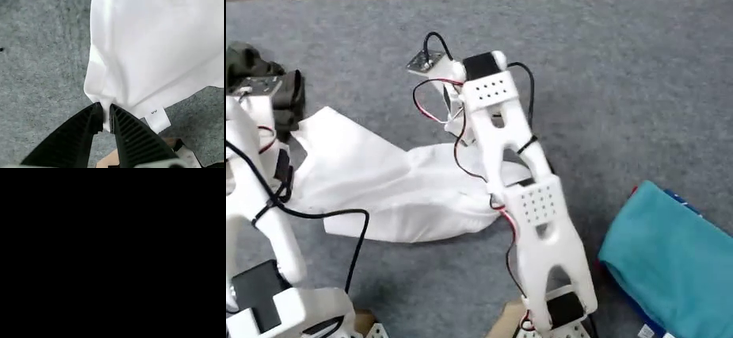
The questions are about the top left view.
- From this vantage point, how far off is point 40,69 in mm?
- Roughly 211 millimetres.
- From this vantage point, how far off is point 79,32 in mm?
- Roughly 191 millimetres.
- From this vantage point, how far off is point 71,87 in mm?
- Roughly 222 millimetres.
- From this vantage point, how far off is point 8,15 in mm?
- Roughly 183 millimetres.
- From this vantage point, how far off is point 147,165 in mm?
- Roughly 76 millimetres.
